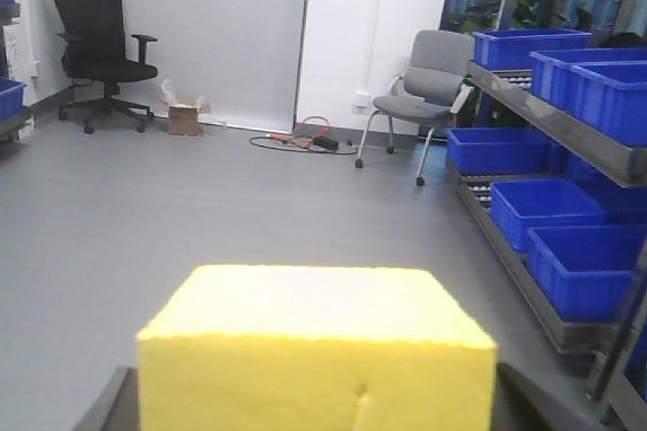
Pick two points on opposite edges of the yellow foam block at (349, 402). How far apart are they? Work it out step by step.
Real size ≈ 5.0 cm
Edge pixels: (139, 402), (491, 402)
Apparent size = 491 - 139 = 352 px
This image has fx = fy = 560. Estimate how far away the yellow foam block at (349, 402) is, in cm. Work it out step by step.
Distance from the camera = focal length * real size / apparent size = 560 * 5.0 / 352 = 8.0 cm
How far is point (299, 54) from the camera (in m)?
3.628
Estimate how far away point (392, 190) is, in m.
3.095
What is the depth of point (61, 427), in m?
1.402
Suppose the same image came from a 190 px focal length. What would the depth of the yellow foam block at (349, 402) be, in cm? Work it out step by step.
Distance from the camera = focal length * real size / apparent size = 190 * 5.0 / 352 = 2.7 cm
